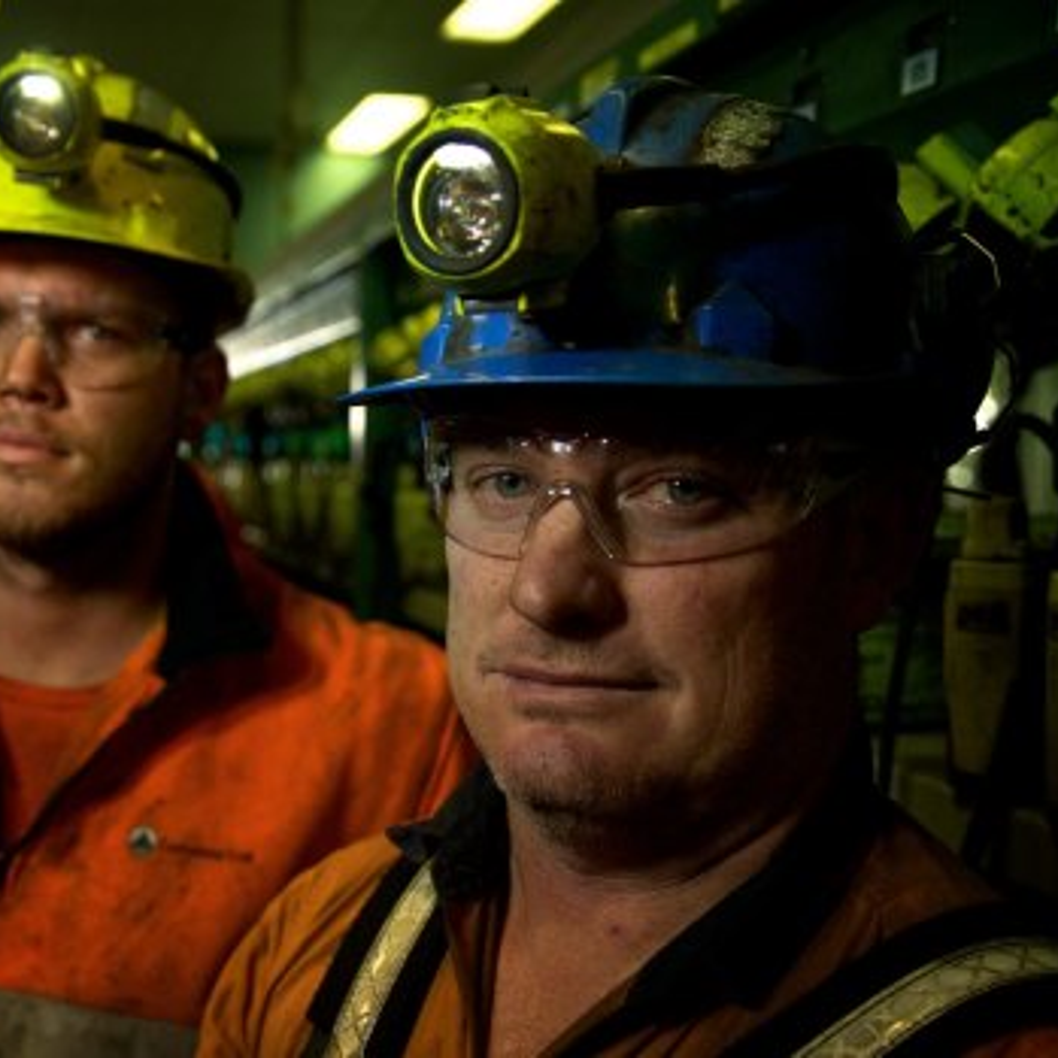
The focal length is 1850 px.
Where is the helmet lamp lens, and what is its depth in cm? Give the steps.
Position in the image: (465, 204)
Edge pixels: (459, 143), (471, 268)
Size in the image = sqrt((471 - 459)**2 + (268 - 143)**2) = 126 px
Actual size ~ 4.7 cm
Depth = focal length * actual size / size in the image = 1850 * 4.7 / 126 = 69.0 cm
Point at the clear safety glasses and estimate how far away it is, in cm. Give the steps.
Position in the image: (619, 489)
Edge pixels: (428, 480), (844, 489)
Size in the image = sqrt((844 - 428)**2 + (489 - 480)**2) = 416 px
Actual size ~ 16.4 cm
Depth = focal length * actual size / size in the image = 1850 * 16.4 / 416 = 72.9 cm
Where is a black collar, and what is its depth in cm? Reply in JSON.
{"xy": [189, 574], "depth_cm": 117.9}
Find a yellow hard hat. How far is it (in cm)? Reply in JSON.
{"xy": [80, 177], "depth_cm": 114.0}
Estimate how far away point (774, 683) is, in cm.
72.2
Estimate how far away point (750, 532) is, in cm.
72.2
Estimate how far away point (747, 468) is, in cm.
72.3
